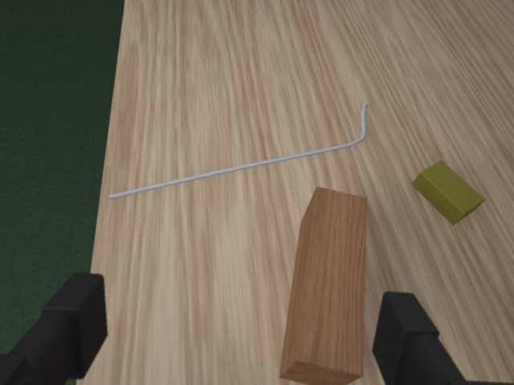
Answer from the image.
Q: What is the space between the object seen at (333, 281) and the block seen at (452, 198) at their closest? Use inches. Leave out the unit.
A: 4.8
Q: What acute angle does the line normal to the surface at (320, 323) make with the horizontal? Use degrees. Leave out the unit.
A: 90
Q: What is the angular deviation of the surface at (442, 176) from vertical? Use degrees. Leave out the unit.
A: 90
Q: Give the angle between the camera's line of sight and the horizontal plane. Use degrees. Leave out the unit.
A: 54
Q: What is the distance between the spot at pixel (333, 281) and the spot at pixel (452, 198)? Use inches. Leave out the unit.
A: 8.5
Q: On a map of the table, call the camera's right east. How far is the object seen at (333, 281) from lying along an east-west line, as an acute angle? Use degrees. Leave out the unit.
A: 79
